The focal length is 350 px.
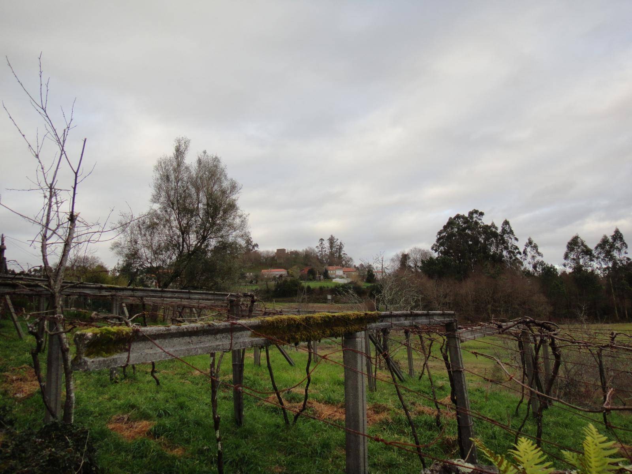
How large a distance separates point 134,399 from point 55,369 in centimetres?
219

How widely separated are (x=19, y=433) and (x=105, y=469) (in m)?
1.07

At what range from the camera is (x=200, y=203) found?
20469mm

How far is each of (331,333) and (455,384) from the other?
298 centimetres

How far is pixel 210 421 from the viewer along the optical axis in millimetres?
5855

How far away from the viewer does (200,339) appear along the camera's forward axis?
2.57 m

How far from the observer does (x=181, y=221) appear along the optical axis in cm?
2023

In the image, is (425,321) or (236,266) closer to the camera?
(425,321)

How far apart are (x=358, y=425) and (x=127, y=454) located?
3.32 meters

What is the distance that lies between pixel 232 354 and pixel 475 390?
778cm

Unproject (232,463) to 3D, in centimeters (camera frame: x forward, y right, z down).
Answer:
(470, -112, 303)

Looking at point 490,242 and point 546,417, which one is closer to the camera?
point 546,417

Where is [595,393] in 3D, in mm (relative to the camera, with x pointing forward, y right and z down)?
(10078, 8036, 4486)

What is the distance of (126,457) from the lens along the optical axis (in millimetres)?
4547

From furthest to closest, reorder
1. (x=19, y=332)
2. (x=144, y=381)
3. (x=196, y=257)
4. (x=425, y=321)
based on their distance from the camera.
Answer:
(x=196, y=257) > (x=19, y=332) > (x=144, y=381) > (x=425, y=321)

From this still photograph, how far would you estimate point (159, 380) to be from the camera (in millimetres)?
7828

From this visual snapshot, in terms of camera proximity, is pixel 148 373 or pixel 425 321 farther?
pixel 148 373

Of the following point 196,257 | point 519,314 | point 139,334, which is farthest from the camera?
point 519,314

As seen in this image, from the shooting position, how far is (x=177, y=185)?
66.7ft

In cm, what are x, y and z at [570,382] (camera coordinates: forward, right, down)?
(950, 688, 395)

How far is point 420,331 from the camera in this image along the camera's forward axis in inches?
197

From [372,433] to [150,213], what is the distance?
17.3m

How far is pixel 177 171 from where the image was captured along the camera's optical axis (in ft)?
67.2
